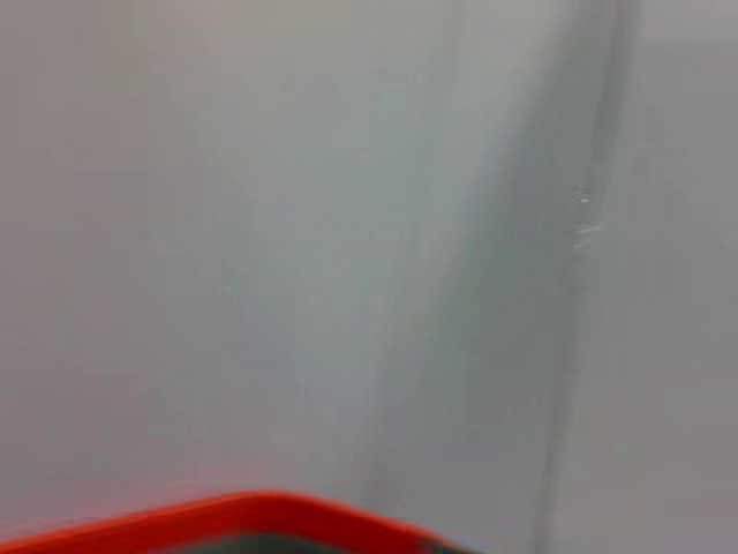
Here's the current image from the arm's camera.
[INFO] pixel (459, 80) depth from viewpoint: 64 cm.
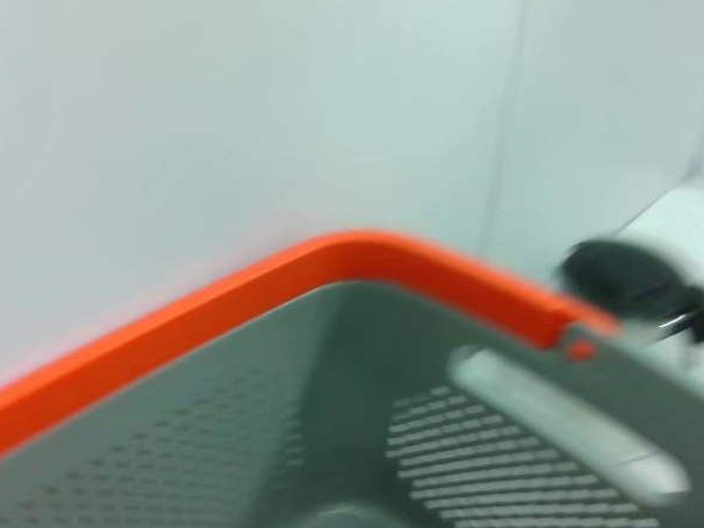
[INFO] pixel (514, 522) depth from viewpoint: 38 cm.
